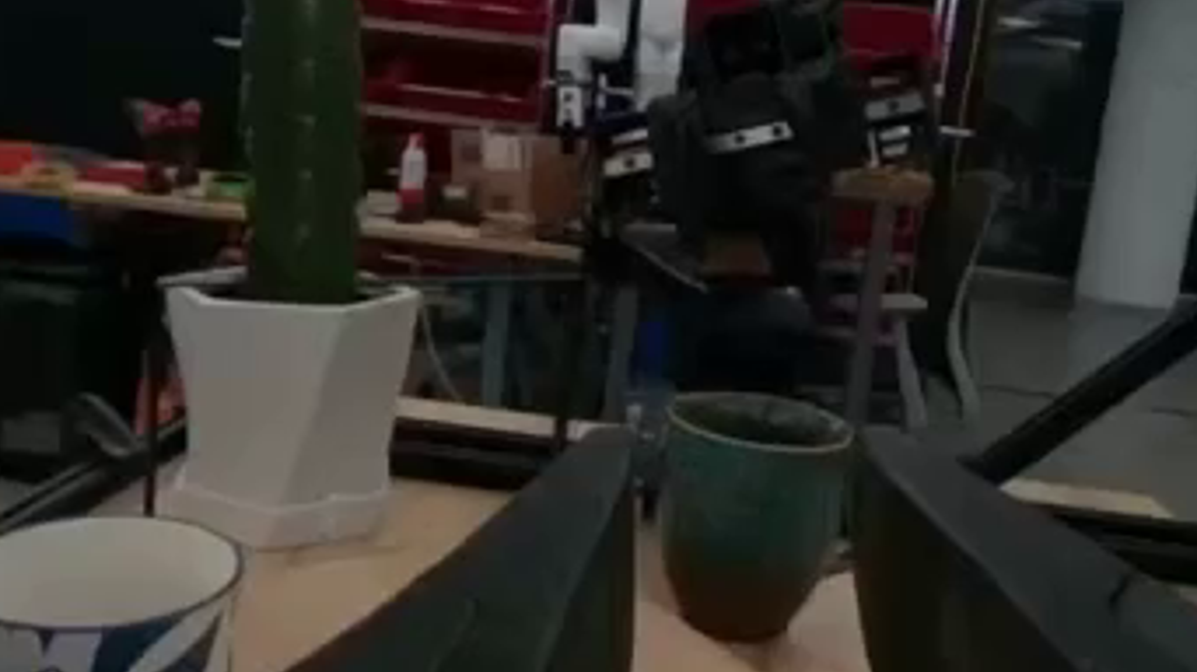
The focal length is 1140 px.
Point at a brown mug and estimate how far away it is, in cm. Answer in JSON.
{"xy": [750, 509], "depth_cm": 48.9}
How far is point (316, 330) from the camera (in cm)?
60.5
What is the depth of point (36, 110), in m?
3.658
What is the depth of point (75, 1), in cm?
366.9
